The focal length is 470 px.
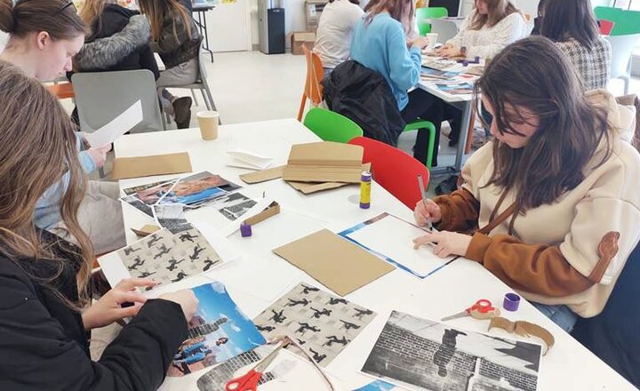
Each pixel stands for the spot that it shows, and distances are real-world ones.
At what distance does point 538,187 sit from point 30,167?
1.11 m

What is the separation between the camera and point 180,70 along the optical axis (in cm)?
330

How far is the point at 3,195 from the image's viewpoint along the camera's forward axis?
0.73 meters

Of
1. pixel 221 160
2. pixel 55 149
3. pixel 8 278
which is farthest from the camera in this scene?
pixel 221 160

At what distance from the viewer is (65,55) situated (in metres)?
1.83

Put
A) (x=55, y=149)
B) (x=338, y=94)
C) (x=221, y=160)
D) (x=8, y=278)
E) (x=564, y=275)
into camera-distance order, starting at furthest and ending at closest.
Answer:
(x=338, y=94)
(x=221, y=160)
(x=564, y=275)
(x=55, y=149)
(x=8, y=278)

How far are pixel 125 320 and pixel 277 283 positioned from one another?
33 centimetres

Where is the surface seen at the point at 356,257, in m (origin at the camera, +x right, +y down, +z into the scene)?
(0.09, 0.15, 1.16)

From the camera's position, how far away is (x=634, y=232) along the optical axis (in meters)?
1.05

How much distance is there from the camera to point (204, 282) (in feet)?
3.55

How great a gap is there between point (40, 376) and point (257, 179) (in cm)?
101

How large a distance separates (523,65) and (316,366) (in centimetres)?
85

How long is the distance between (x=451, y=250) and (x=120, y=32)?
2467 mm

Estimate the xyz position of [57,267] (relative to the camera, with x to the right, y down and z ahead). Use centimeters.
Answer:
(-47, 13, 83)

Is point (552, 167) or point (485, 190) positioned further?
point (485, 190)

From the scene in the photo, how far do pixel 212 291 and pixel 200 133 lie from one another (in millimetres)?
1126

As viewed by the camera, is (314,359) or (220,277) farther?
(220,277)

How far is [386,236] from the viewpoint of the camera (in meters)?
1.27

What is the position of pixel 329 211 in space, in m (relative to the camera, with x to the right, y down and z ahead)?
(0.03, 0.05, 1.40)

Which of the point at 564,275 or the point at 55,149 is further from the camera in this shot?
the point at 564,275

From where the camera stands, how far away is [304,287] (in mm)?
1059

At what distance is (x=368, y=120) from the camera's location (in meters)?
2.57

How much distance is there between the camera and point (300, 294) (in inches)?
40.8
